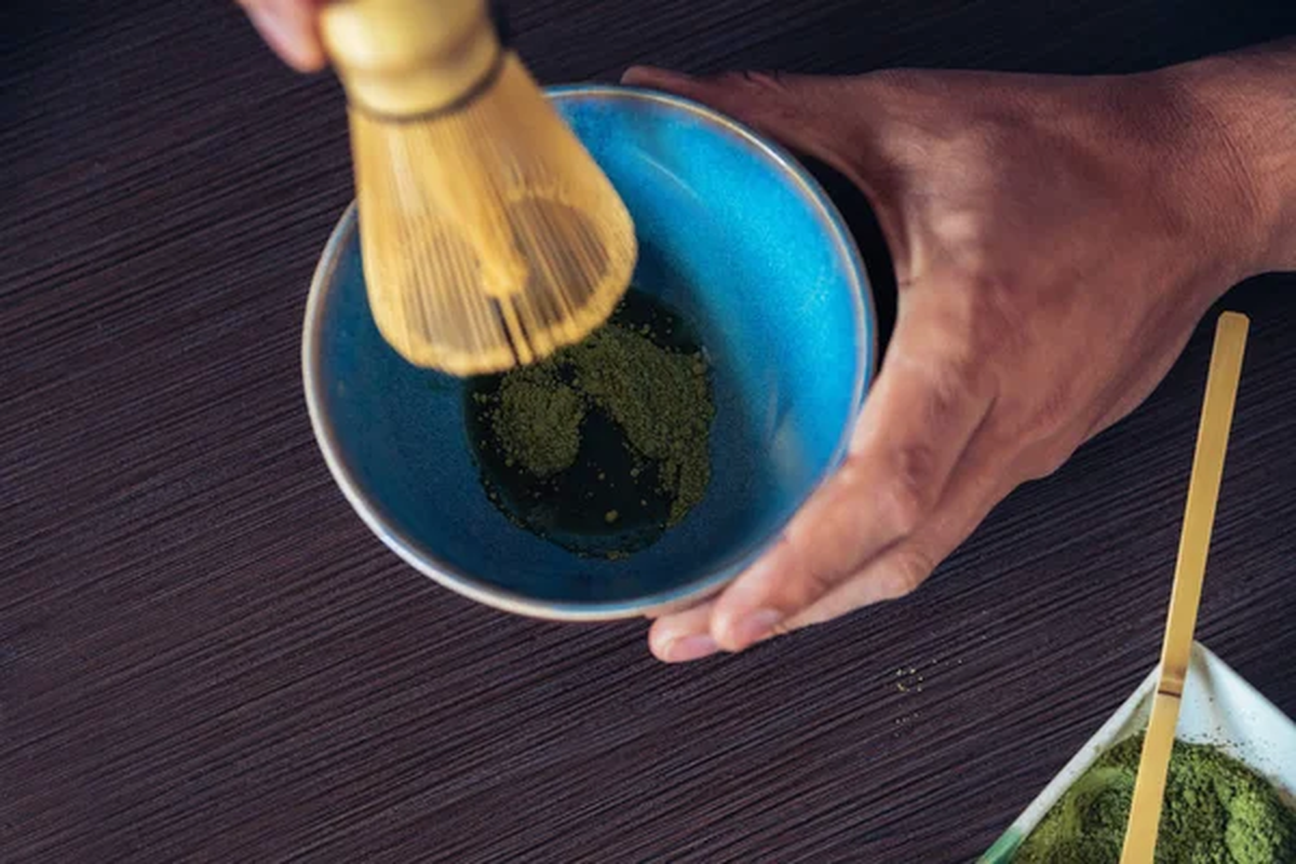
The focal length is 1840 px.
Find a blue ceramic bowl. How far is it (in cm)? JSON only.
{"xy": [692, 264], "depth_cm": 42.8}
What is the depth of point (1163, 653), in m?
0.42
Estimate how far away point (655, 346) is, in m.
0.44
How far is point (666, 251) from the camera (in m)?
0.43
